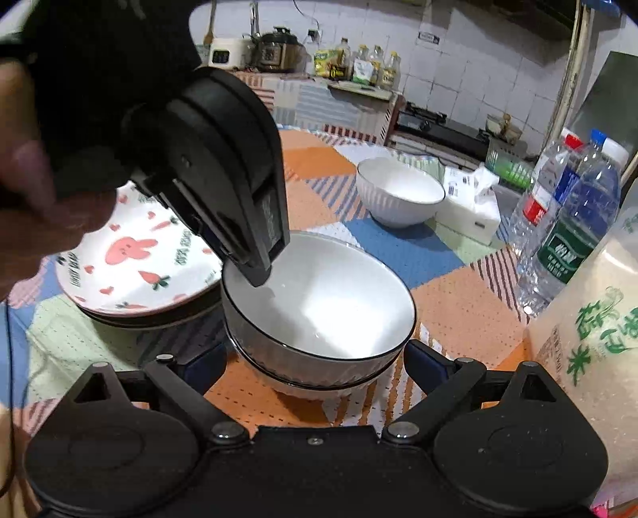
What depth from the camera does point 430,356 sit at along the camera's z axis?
0.346 ft

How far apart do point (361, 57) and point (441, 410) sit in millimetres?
1774

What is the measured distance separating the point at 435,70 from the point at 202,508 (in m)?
1.842

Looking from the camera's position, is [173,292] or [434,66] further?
[434,66]

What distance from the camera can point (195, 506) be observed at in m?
0.033

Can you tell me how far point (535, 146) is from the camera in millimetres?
1280

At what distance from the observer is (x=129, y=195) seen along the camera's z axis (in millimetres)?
288

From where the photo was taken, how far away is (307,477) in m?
0.043

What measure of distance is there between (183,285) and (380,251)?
0.708 feet

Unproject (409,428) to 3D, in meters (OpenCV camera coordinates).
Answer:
(0.020, 0.036, 0.055)

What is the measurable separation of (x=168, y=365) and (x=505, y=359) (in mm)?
289

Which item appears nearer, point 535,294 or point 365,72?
point 535,294

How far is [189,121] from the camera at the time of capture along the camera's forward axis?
7.0 cm

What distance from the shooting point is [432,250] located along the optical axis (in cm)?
35.9

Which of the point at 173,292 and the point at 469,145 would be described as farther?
the point at 469,145

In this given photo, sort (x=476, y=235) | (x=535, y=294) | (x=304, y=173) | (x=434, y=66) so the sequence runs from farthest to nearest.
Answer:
(x=434, y=66)
(x=304, y=173)
(x=476, y=235)
(x=535, y=294)

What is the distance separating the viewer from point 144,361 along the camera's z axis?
0.640 feet

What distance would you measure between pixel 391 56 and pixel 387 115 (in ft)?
1.723

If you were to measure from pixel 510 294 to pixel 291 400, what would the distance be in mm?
296

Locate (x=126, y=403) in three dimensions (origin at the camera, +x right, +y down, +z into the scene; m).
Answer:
(-0.047, 0.035, 0.055)

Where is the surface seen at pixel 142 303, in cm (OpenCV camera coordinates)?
(-14.2, 3.4, 20.8)

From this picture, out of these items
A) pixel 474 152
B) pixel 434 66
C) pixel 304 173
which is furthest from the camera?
pixel 434 66

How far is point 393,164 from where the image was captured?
1.337 feet
